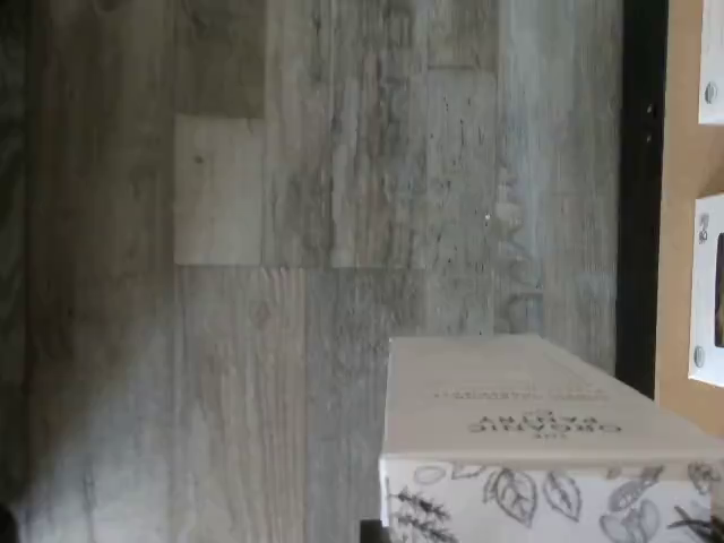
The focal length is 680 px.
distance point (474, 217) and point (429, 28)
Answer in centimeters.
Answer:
14.4
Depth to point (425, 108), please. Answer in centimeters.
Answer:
51.1
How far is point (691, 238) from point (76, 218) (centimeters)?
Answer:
42.4
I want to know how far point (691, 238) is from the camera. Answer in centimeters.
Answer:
45.7
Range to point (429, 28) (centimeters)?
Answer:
51.0
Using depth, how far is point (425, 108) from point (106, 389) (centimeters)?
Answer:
31.0
